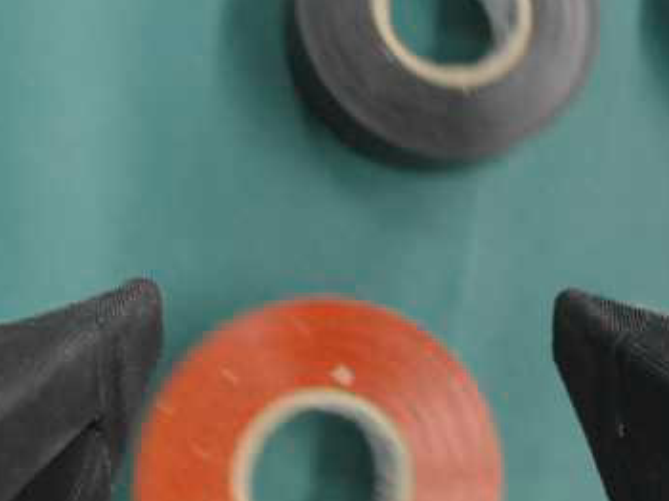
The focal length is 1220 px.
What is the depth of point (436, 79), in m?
0.263
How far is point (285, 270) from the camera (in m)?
0.266
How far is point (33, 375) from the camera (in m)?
0.122
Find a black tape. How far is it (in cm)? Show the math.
Location: (390, 111)
Endpoints: (295, 13), (597, 13)
Apparent size = 597 - 295 = 302 px
Real size: about 6.9 cm
Depth = focal length * real size / apparent size = 1220 * 6.9 / 302 = 27.9 cm
